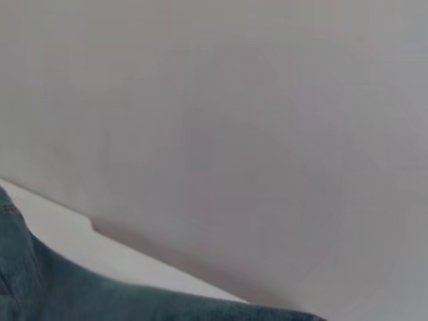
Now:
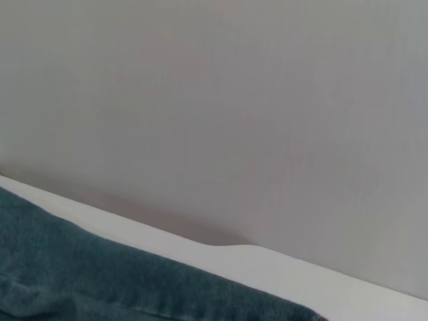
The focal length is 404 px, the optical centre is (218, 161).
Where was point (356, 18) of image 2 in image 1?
[387, 145]
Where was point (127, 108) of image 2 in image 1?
[206, 190]
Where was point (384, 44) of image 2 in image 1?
[409, 165]
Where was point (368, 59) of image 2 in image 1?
[398, 174]
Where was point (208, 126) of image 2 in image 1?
[270, 211]
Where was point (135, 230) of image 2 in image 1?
[206, 289]
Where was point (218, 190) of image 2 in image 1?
[276, 262]
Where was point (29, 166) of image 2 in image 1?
[123, 227]
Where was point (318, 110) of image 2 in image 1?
[359, 207]
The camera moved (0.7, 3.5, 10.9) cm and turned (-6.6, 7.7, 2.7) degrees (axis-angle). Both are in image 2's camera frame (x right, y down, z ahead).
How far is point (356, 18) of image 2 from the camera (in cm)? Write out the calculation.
In image 1: (387, 145)
Lens distortion: small
Without the rotation = (387, 145) rotated by (6.6, -7.7, -2.7) degrees = (326, 93)
Disparity in y = 93 - 18 = 75 px
Pixels from centre = 93 - 161 = -68 px
Depth = (focal length × move down - pixels from centre × move ahead) / disparity = (404 × 3.5 - (-68) × 10.9) / 75 = (1414 - (-741.2)) / 75 = 2155.2 / 75 = 28.7 cm
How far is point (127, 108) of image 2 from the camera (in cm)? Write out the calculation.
In image 1: (206, 190)
Lens distortion: small
Without the rotation = (206, 190) rotated by (6.6, -7.7, -2.7) degrees = (151, 145)
Disparity in y = 145 - 108 = 37 px
Pixels from centre = 145 - 161 = -16 px
Depth = (focal length × move down - pixels from centre × move ahead) / disparity = (404 × 3.5 - (-16) × 10.9) / 37 = (1414 - (-174.4)) / 37 = 1588.4 / 37 = 42.9 cm
